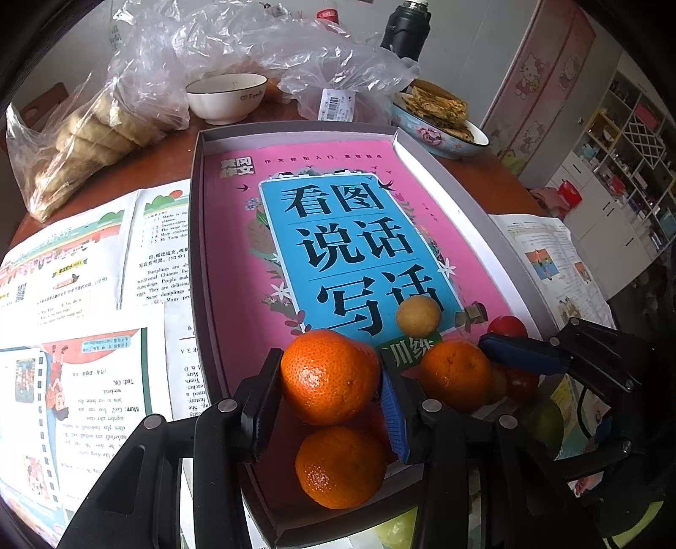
the mandarin - width: 4 centimetres
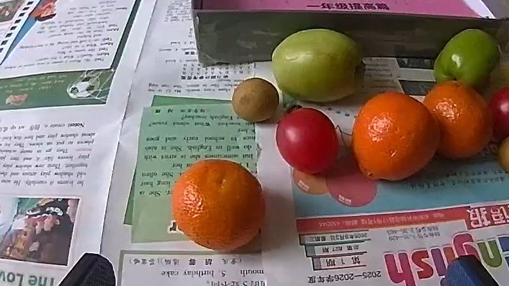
the red tomato - width: 3 centimetres
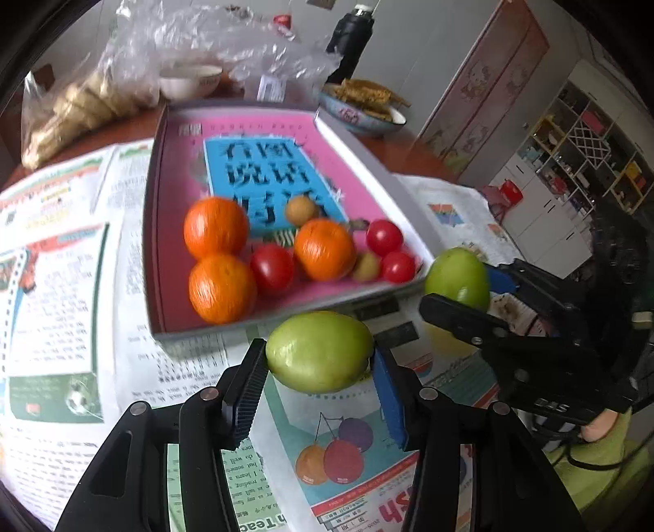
the green fruit - width: 5 centimetres
